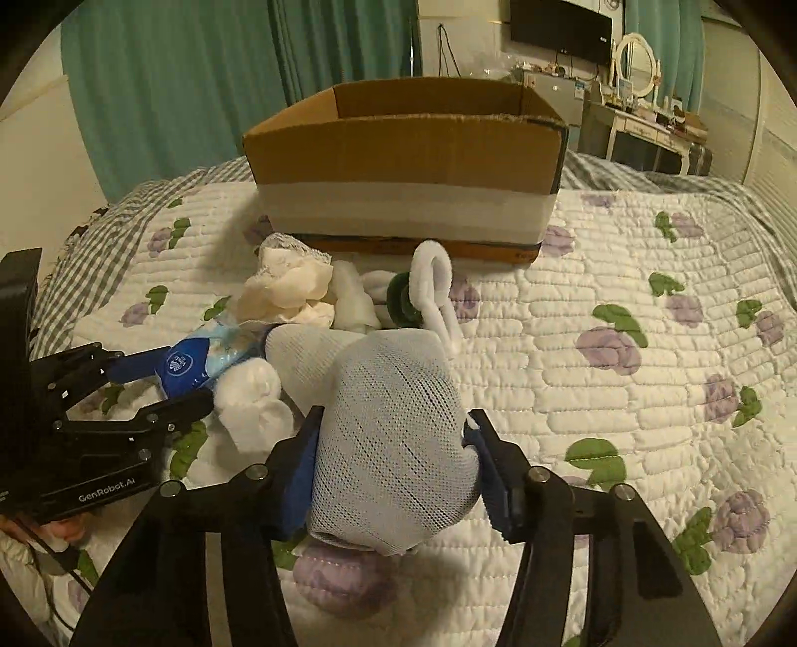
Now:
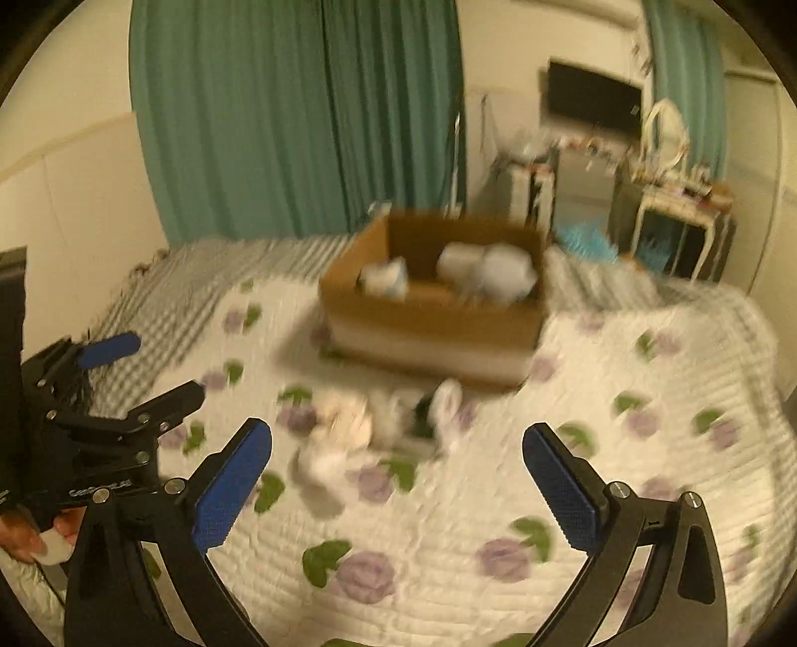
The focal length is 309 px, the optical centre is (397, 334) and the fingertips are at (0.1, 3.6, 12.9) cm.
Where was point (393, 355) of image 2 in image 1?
[353, 221]
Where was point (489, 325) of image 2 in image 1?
[487, 147]
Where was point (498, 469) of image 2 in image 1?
[527, 370]
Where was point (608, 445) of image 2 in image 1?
[653, 335]
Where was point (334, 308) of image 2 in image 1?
[269, 169]
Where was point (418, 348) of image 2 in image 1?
[388, 205]
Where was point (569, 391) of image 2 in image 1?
[593, 269]
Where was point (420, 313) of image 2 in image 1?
[387, 140]
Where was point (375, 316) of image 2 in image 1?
[324, 164]
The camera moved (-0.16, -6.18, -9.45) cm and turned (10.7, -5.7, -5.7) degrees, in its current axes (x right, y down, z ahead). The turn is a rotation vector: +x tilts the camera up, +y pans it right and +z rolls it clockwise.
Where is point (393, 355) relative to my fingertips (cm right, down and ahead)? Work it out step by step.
Match in image 1: (353, 221)
Lens distortion: small
With the camera's turn undone = (353, 221) rotated by (-10.7, 5.7, 5.7) degrees = (393, 281)
Shift in y = 281 - 355 = -74 px
Pixels from centre = 281 - 334 = -53 px
Depth = (focal length * move down - pixels from centre * move ahead) / shift = (309 * (-6.18) - (-53) * (-9.45)) / (-74) = (-1909.62 - 500.85) / (-74) = -2410.47 / (-74) = 32.6 cm
Right of the camera = (x - centre x) * depth / focal length = (393 - 397) * 32.6 / 309 = -0.4 cm
Down from the camera = (y - centre y) * depth / focal length = (355 - 334) * 32.6 / 309 = 2.2 cm
From the fingertips = (right, down, depth) - fingertips = (-0.4, 2.2, 32.6) - (0.1, 3.6, 12.9) = (-0.5, -1.4, 19.7) cm
Would closing now pinch that exact spot? no
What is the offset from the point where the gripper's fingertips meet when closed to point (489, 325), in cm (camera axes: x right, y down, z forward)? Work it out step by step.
Match in image 1: (487, 147)
Lens distortion: too large to triangulate
Depth by eye ~ 25.2 cm
Right of the camera ~ 7.8 cm
Down from the camera ~ -0.7 cm
From the fingertips = (right, down, depth) - fingertips = (7.8, -0.7, 25.2) - (0.1, 3.6, 12.9) = (7.7, -4.3, 12.3) cm
Would closing now pinch that exact spot? no
